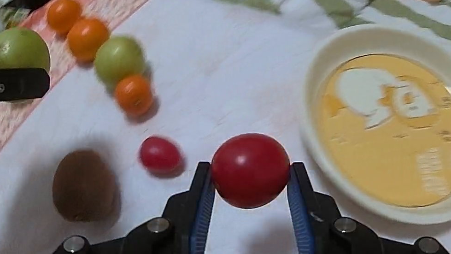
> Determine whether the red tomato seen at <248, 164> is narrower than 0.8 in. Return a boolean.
False
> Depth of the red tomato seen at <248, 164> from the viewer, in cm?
10.3 cm.
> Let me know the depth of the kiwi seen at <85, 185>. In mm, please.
172 mm.
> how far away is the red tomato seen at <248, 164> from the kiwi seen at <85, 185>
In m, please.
0.140 m.
